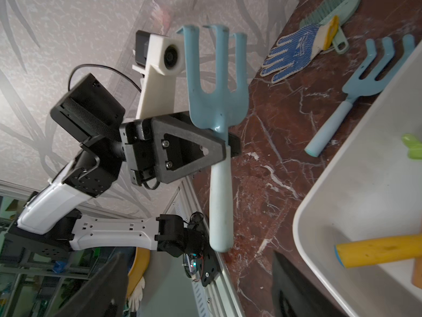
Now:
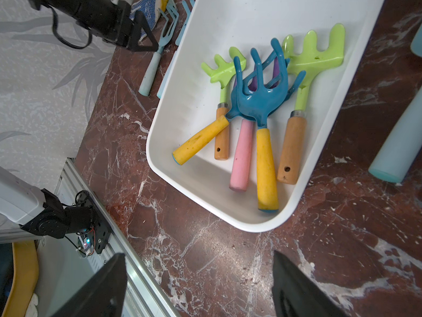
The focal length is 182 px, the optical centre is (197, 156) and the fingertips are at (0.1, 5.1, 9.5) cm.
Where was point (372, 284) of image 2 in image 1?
out of view
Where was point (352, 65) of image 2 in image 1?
out of view
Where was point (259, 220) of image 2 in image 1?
out of view
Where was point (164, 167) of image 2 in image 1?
[313, 252]
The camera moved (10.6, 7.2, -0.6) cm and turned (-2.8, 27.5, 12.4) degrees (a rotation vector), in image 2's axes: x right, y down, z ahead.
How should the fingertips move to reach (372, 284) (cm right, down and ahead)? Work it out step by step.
In image 1: out of view, so can't triangulate
Depth by eye ≈ 18.5 cm
Right of the camera ≈ 17.9 cm
Down from the camera ≈ 12.1 cm
Offset = (right, down, depth) - fingertips = (17.9, 12.1, 18.5) - (0.1, 5.1, 9.5) = (17.8, 7.0, 9.0) cm
If I closed now, would that point be between the fingertips? no
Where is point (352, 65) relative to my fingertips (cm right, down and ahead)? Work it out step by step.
In image 1: out of view, so can't triangulate
Depth by eye ≈ 16.5 cm
Right of the camera ≈ 14.1 cm
Down from the camera ≈ -7.8 cm
Offset = (right, down, depth) - fingertips = (14.1, -7.8, 16.5) - (0.1, 5.1, 9.5) = (14.0, -12.9, 7.0) cm
If I closed now, would that point be between the fingertips? no
